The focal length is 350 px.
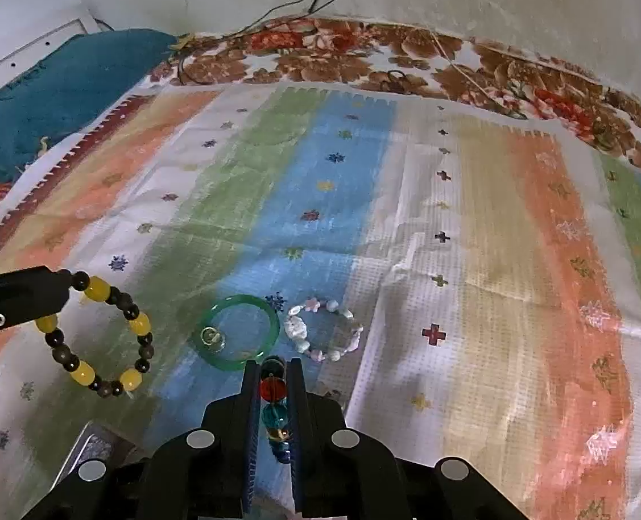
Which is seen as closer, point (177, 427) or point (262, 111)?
point (177, 427)

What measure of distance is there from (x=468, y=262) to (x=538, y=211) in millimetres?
161

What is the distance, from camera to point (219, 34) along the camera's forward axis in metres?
0.804

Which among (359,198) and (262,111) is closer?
(359,198)

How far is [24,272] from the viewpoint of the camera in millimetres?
113

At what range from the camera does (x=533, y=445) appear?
0.682 ft

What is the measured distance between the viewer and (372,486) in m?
0.061

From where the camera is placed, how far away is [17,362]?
0.807 feet

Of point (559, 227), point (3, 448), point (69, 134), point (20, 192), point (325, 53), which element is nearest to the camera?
point (3, 448)

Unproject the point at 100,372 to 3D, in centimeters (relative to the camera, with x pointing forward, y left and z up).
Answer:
(24.9, 19.0, -9.6)

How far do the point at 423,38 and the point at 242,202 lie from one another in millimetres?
627

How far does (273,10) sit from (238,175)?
0.637m

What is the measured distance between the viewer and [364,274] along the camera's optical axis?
317mm

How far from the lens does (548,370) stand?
0.245 m

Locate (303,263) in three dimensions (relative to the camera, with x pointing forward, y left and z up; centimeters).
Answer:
(33.0, 1.6, -0.4)

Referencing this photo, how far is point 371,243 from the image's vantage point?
34.2 centimetres

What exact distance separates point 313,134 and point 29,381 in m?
0.471
